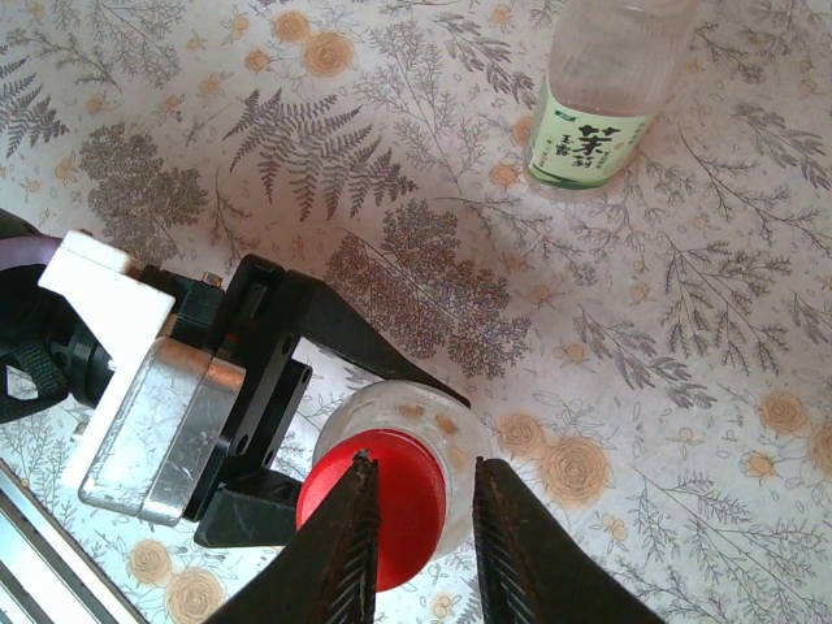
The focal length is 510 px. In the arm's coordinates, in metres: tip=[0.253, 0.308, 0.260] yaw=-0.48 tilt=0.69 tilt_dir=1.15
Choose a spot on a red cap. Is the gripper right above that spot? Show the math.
Red cap: at (411, 481)
Spot straight below the gripper: (429, 484)
Offset right in the image ≈ -0.004 m
Offset up in the image ≈ 0.000 m
Image right, in the arm's axes = (cos(yaw), sin(yaw)) = (cos(-0.48), sin(-0.48)) = (0.887, -0.462)
Image up, in the arm's axes = (-sin(yaw), cos(yaw)) = (0.462, 0.887)
Move = offset right · image right + offset up · image up = -0.004 · (0.887, -0.462) + 0.000 · (0.462, 0.887) = (-0.004, 0.002) m
Goal = tip + move = (0.253, 0.308) + (-0.004, 0.002) = (0.249, 0.310) m
Distance to move = √((-0.004)² + 0.002²) = 0.004 m
Lined up (within 0.02 m)? 0.004 < 0.02, so yes
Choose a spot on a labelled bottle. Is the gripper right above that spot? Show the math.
Labelled bottle: at (616, 55)
Spot straight below the gripper: (429, 484)
Offset right in the image ≈ 0.083 m
Offset up in the image ≈ 0.173 m
Image right, in the arm's axes = (cos(yaw), sin(yaw)) = (cos(-0.48), sin(-0.48)) = (0.887, -0.462)
Image up, in the arm's axes = (-sin(yaw), cos(yaw)) = (0.462, 0.887)
Move = offset right · image right + offset up · image up = 0.083 · (0.887, -0.462) + 0.173 · (0.462, 0.887) = (0.154, 0.115) m
Goal = tip + move = (0.253, 0.308) + (0.154, 0.115) = (0.407, 0.423) m
Distance to move = √(0.154² + 0.115²) = 0.192 m
Lined up (within 0.02 m)? 0.192 ≥ 0.02, so no
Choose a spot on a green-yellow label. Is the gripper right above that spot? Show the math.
Green-yellow label: at (579, 146)
Spot straight below the gripper: (429, 484)
Offset right in the image ≈ 0.080 m
Offset up in the image ≈ 0.165 m
Image right, in the arm's axes = (cos(yaw), sin(yaw)) = (cos(-0.48), sin(-0.48)) = (0.887, -0.462)
Image up, in the arm's axes = (-sin(yaw), cos(yaw)) = (0.462, 0.887)
Move = offset right · image right + offset up · image up = 0.080 · (0.887, -0.462) + 0.165 · (0.462, 0.887) = (0.147, 0.109) m
Goal = tip + move = (0.253, 0.308) + (0.147, 0.109) = (0.400, 0.417) m
Distance to move = √(0.147² + 0.109²) = 0.183 m
Lined up (within 0.02 m)? 0.183 ≥ 0.02, so no
